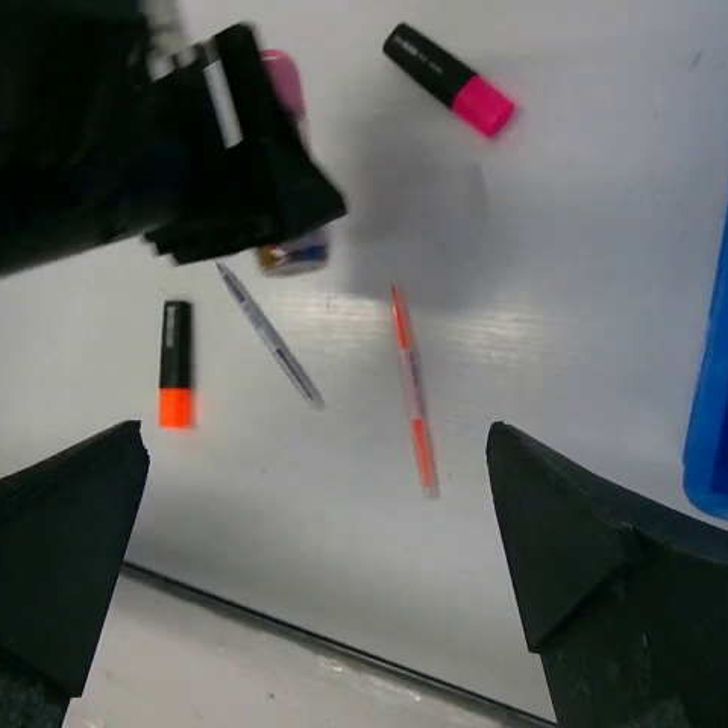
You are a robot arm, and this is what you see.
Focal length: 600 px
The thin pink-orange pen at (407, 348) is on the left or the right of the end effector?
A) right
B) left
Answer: A) right
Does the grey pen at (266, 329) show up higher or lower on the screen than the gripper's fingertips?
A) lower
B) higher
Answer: B) higher
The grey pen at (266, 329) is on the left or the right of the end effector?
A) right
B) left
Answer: B) left
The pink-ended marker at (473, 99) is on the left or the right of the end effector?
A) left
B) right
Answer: B) right
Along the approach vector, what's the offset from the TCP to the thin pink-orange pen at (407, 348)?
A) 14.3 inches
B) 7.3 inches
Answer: B) 7.3 inches
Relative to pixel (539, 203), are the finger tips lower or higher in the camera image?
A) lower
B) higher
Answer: A) lower
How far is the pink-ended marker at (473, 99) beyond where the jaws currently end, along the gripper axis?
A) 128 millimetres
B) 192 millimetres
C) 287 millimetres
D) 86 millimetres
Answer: C) 287 millimetres
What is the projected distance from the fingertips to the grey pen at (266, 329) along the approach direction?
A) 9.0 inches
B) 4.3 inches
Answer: A) 9.0 inches
